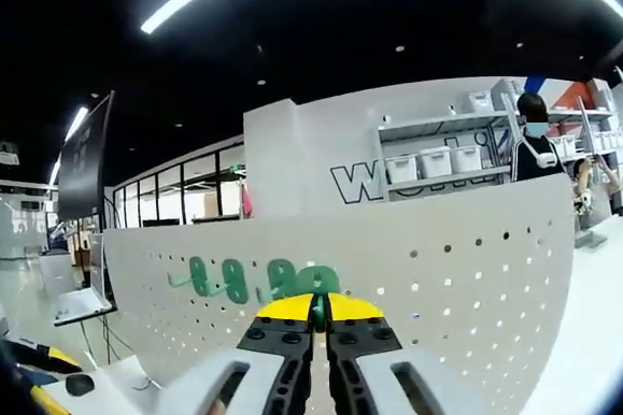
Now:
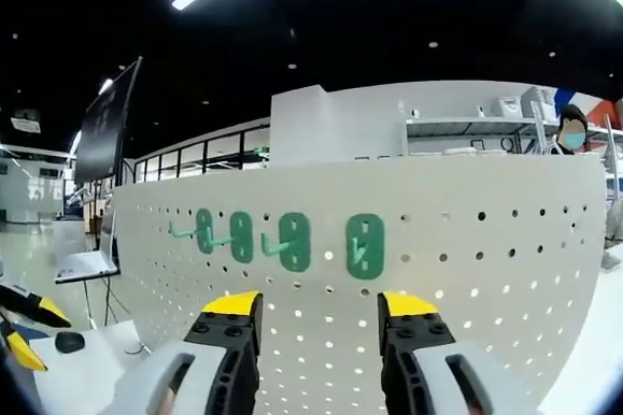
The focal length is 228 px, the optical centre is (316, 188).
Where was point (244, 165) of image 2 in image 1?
[222, 185]
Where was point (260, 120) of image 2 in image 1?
[234, 139]
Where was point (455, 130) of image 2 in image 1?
[428, 131]
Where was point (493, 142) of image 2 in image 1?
[466, 138]
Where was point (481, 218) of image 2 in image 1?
[447, 250]
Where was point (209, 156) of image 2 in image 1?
[186, 178]
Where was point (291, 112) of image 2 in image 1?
[263, 128]
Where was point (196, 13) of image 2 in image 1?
[164, 37]
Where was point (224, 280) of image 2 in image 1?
[223, 318]
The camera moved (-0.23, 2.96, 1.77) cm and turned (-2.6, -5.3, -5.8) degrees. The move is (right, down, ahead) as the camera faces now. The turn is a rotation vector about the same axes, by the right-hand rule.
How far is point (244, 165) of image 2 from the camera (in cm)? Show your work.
In image 1: (222, 185)
Lens distortion: small
Without the rotation = (222, 185) rotated by (2.6, 5.3, 5.8) degrees = (247, 167)
Disparity in x = 247 - 244 = 3 px, too small to triangulate
Depth by eye: about 389.6 cm
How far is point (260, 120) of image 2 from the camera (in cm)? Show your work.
In image 1: (234, 139)
Lens distortion: small
Without the rotation = (234, 139) rotated by (2.6, 5.3, 5.8) degrees = (262, 123)
Disparity in y = 123 - 120 = 3 px, too small to triangulate
Depth by eye: about 367.0 cm
